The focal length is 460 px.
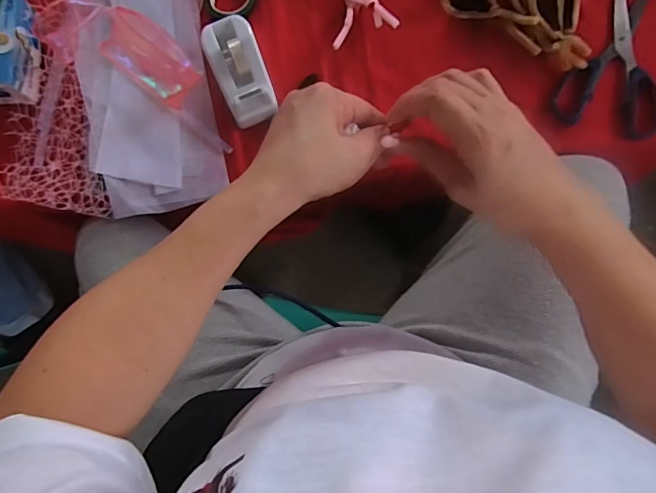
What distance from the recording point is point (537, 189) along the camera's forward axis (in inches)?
12.29

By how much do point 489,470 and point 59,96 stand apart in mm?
565

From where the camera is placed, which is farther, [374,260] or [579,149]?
[374,260]

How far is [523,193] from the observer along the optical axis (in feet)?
1.030

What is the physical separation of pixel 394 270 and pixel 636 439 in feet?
2.346

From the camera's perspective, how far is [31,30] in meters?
0.505

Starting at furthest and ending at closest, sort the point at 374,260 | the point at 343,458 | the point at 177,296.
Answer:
the point at 374,260 > the point at 177,296 > the point at 343,458

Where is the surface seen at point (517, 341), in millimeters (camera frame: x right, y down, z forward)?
(173, 89, 427)

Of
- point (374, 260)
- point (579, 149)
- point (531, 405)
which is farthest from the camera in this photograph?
point (374, 260)

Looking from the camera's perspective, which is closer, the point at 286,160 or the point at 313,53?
the point at 286,160

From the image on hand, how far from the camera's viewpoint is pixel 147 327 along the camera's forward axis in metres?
0.260

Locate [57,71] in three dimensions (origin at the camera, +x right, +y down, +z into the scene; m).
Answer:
(-0.309, -0.199, 0.521)

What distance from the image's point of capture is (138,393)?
0.867ft

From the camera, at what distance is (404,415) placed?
240 millimetres

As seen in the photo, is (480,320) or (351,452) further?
(480,320)

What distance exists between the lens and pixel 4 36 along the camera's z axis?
482 mm

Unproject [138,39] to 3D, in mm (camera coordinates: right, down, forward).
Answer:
(-180, -194, 437)

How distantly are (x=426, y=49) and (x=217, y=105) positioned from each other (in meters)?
0.239

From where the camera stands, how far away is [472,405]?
0.817 feet

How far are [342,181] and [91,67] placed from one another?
36.7cm

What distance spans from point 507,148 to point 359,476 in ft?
0.723

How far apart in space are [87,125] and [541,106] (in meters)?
0.485

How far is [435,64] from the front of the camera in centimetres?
52.2
